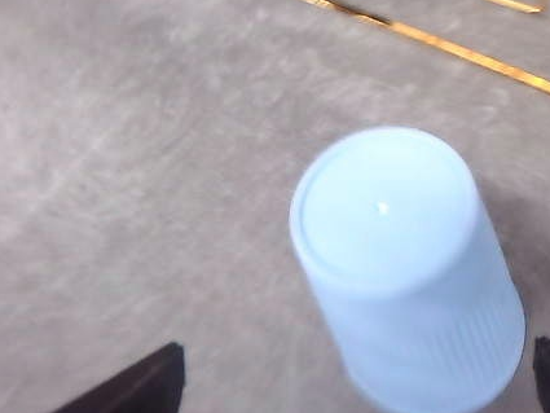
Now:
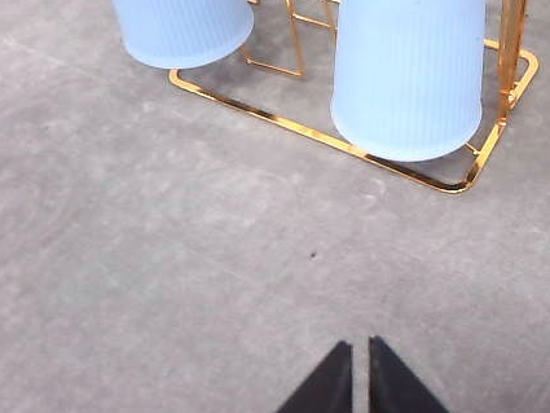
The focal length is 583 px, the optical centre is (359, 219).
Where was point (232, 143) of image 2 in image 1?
[344, 50]
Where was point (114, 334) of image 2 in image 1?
[227, 241]
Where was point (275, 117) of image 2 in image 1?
[391, 22]
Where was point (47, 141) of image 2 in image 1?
[167, 51]
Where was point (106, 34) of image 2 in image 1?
out of view
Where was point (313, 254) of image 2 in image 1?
hidden
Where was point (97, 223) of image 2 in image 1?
[212, 132]
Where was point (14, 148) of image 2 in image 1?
[138, 57]
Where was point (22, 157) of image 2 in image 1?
[145, 66]
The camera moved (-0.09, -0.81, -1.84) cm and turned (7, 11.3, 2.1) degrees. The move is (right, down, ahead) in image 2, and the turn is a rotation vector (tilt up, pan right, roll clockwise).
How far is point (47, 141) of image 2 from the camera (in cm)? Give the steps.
Match in image 1: (167, 51)
Lens distortion: small
Corrected for the turn = (167, 51) rotated by (-7, -11.3, -2.1) degrees = (31, 124)
Disparity in y = 124 - 141 = -17 px
Pixels from centre = 124 - 219 = -95 px
Depth = (focal length × move down - pixels from centre × move ahead) / disparity = (583 × (-0.81) - (-95) × (-1.84)) / (-17) = (-472.23 - 174.8) / (-17) = -647.03 / (-17) = 38.1 cm
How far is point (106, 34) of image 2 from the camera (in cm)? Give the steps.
Match in image 1: out of view, so can't triangulate
Depth ≈ 44.8 cm
